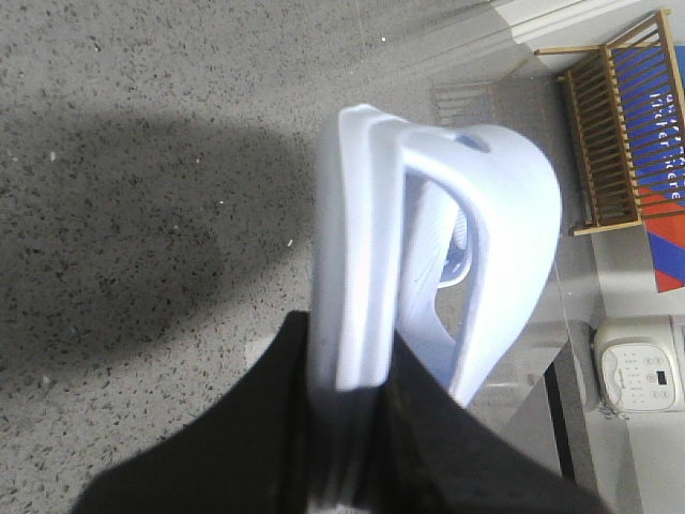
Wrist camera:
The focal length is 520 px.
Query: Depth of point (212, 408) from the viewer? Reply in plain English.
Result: Point (212, 408) appears at a camera distance of 0.077 m.
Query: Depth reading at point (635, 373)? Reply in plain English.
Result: Measured from the camera, point (635, 373) is 1.223 m away.
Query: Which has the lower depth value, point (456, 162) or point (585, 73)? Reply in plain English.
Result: Between point (585, 73) and point (456, 162), the nearer to the camera turns out to be point (456, 162).
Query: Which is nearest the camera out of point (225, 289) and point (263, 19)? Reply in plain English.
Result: Comparing how far point (225, 289) and point (263, 19) are from the camera, the nearer is point (225, 289).
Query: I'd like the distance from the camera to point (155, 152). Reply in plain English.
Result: The camera sees point (155, 152) at a depth of 0.265 m.
